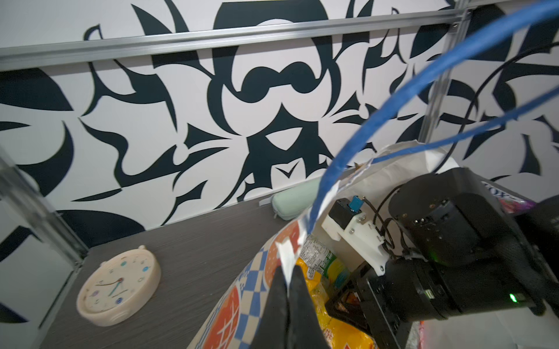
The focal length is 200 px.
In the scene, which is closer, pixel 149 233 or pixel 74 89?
pixel 74 89

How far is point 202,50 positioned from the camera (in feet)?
1.421

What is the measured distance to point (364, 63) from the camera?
1.936 feet

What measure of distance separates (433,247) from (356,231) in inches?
2.86

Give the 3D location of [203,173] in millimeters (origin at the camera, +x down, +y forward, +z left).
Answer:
(17, 553, 236)

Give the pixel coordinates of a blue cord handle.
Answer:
[393, 99]

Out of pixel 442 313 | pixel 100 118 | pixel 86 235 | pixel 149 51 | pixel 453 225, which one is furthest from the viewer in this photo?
pixel 86 235

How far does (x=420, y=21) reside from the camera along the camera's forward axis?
564 mm

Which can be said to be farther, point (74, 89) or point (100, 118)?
point (100, 118)

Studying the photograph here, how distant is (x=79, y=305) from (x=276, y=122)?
53.6 cm

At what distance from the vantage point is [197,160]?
53.4 cm

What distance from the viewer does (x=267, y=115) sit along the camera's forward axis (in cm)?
55.2

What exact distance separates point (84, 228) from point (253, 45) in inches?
23.98

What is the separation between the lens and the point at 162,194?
534 mm

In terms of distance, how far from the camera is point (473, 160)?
0.679 m

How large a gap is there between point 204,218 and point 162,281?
16.9 centimetres

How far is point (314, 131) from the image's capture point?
62.9cm

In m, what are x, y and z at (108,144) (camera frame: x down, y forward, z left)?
(-0.046, 0.444, 0.408)
